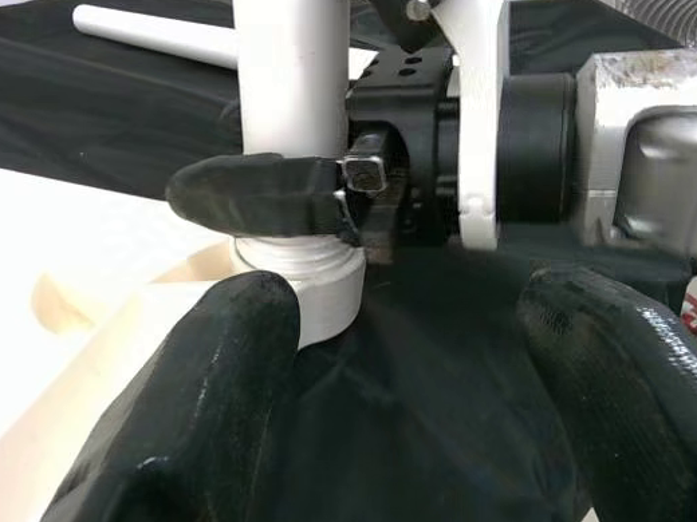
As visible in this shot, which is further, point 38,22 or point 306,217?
point 38,22

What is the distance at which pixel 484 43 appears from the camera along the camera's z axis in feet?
0.456

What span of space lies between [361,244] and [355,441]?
7.1cm

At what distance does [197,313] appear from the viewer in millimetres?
78

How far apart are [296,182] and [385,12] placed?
5.1 centimetres

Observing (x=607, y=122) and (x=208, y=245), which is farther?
(x=208, y=245)

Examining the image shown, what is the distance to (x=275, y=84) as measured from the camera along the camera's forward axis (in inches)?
6.41

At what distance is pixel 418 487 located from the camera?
0.573 feet

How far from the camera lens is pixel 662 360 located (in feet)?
0.208

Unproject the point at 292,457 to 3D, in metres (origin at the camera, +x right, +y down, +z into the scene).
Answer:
(-0.018, 0.065, 0.180)

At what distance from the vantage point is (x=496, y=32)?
13.8 cm

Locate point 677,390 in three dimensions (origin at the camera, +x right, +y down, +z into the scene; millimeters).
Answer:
(37, 14, 60)

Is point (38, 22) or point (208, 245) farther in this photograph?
point (38, 22)

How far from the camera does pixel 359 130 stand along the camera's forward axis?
0.165m

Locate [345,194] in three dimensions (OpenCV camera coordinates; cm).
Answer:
(-0.1, -1.9, 15.3)

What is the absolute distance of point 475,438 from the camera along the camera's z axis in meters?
0.188

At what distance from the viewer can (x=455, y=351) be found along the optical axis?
21.5 cm

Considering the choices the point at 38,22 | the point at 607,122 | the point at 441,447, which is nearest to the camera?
the point at 607,122

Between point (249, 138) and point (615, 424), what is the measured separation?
140mm

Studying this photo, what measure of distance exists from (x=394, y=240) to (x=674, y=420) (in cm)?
11.0

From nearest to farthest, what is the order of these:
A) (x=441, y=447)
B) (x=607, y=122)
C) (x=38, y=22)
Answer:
(x=607, y=122) → (x=441, y=447) → (x=38, y=22)

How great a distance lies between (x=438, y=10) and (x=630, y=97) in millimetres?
53

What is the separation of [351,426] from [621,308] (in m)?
0.133
